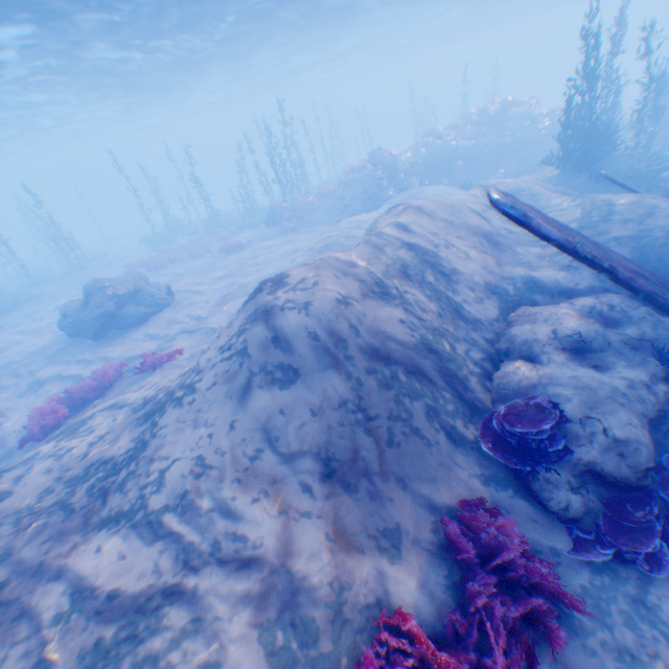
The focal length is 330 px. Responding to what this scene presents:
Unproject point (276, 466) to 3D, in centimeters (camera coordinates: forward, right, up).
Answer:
(465, -81, -184)

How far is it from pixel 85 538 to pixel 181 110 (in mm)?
55673

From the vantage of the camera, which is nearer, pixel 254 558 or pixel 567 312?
pixel 254 558

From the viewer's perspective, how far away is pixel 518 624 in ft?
11.9

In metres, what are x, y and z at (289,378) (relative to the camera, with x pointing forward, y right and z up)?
(5.25, -0.71, -0.70)

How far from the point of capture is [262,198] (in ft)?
155

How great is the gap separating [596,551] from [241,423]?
5.24 m

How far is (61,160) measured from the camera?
61.3 meters

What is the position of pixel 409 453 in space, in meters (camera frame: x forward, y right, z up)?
(5.04, 1.13, -1.79)

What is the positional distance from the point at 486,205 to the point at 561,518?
384 inches

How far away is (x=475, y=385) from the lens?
6.28m

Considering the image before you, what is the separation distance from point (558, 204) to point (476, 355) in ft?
25.6

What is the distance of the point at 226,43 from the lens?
24.6 metres

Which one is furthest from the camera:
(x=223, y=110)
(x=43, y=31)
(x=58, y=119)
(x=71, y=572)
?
(x=223, y=110)

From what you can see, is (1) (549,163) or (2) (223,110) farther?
(2) (223,110)

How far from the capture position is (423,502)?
15.7ft

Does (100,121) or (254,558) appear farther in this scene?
(100,121)

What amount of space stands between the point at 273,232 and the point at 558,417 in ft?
75.9

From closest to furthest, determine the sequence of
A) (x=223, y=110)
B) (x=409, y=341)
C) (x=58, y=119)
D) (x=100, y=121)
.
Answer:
1. (x=409, y=341)
2. (x=58, y=119)
3. (x=100, y=121)
4. (x=223, y=110)

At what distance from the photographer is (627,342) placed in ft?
21.1

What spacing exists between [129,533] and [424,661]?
3.73 metres

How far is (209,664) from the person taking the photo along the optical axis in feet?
10.6

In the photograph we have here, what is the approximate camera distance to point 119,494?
4.81 m
